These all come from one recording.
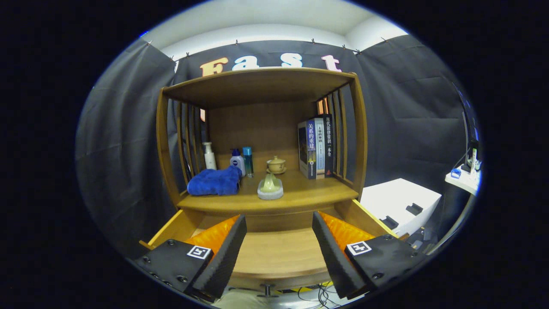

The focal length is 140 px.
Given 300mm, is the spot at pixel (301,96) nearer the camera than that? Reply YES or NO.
NO.
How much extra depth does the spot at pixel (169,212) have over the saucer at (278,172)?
219mm.
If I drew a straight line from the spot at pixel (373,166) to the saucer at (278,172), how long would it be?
911mm.
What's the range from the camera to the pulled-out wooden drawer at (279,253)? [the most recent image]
289mm.
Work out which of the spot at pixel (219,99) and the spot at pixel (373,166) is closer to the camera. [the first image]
The spot at pixel (219,99).
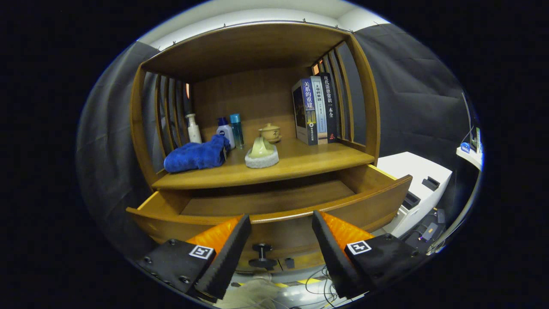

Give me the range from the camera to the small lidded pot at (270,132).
503mm.
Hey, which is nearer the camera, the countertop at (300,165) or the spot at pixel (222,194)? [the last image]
The countertop at (300,165).
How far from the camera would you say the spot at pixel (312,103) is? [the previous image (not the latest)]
644mm.
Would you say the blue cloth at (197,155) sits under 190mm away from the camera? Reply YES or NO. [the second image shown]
NO.
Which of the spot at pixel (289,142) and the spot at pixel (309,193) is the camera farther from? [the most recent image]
The spot at pixel (289,142).
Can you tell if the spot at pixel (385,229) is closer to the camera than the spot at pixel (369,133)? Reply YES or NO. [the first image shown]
YES.
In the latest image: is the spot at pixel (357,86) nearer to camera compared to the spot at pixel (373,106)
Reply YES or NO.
NO.
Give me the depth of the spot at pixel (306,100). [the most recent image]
387mm.
